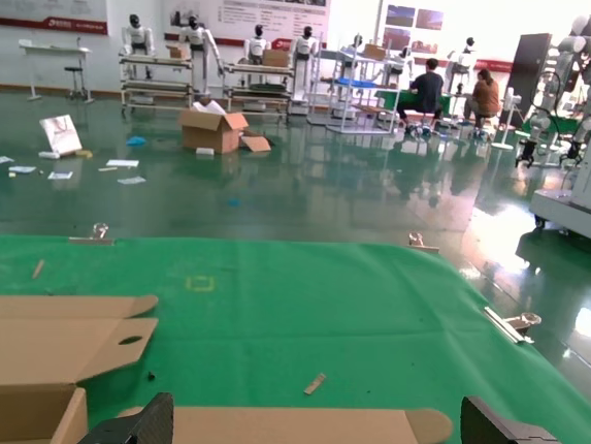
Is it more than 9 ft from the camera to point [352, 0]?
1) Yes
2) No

1) Yes

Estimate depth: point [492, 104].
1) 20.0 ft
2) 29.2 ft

1) 20.0 ft

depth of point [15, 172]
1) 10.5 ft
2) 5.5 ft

1) 10.5 ft

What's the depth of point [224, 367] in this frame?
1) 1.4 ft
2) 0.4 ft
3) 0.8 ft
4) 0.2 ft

1) 1.4 ft

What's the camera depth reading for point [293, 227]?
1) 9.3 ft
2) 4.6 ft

1) 9.3 ft

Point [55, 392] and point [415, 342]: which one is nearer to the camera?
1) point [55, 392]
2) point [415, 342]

1) point [55, 392]

